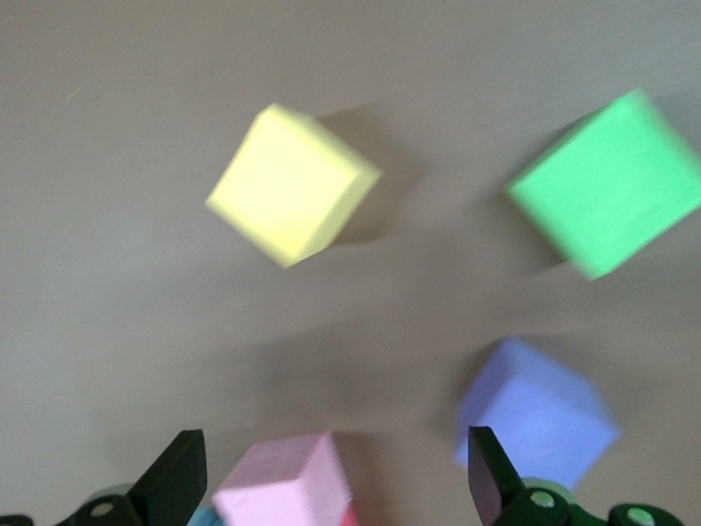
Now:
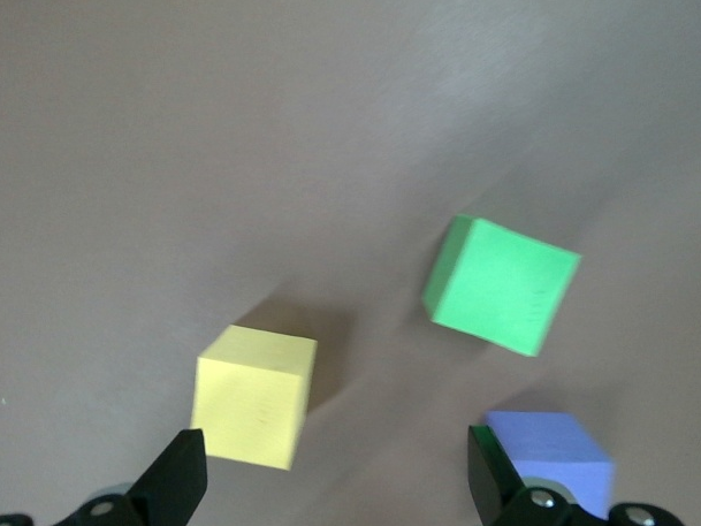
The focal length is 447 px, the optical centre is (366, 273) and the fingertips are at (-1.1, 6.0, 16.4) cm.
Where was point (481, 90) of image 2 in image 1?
out of view
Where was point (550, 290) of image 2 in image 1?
[669, 211]
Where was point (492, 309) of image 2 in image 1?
[591, 199]
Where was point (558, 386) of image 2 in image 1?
[595, 347]
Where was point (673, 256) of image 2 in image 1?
out of view
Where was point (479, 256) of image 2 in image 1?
[609, 134]
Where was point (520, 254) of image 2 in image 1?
[657, 156]
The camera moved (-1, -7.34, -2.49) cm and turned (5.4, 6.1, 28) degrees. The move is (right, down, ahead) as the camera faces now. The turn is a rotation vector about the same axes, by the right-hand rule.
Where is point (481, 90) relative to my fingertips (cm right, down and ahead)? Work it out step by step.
Same point in image 1: out of view, so can't triangulate
Depth ≈ 27.9 cm
Right of the camera = (x − centre x) × depth ÷ focal length = (481 − 366) × 27.9 ÷ 447 = 7.2 cm
Down from the camera = (y − centre y) × depth ÷ focal length = (90 − 273) × 27.9 ÷ 447 = -11.4 cm
Offset = (right, down, depth) − fingertips = (7.2, -11.4, 27.9) − (-1.1, 6.0, 16.4) = (8.3, -17.4, 11.5) cm
Between the fingers? no
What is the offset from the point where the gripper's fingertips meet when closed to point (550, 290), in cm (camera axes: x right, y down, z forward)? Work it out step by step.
Same point in image 1: (669, 211)
Lens distortion: small
Corrected for the turn = (669, 211) rotated by (-5.4, -6.1, -28) degrees = (552, 141)
Shift in y = 141 − 290 = -149 px
Pixels from centre = 141 − 273 = -132 px
Depth = (focal length × move down − pixels from centre × move ahead) ÷ shift = (447 × (-7.34) − (-132) × (-2.49)) ÷ (-149) = (-3280.98 − 328.68) ÷ (-149) = -3609.66 ÷ (-149) = 24.2 cm
Right of the camera = (x − centre x) × depth ÷ focal length = (550 − 366) × 24.2 ÷ 447 = 10.0 cm
Down from the camera = (y − centre y) × depth ÷ focal length = (290 − 273) × 24.2 ÷ 447 = 0.9 cm
Offset = (right, down, depth) − fingertips = (10.0, 0.9, 24.2) − (-1.1, 6.0, 16.4) = (11.1, -5.1, 7.8) cm
Between the fingers? no
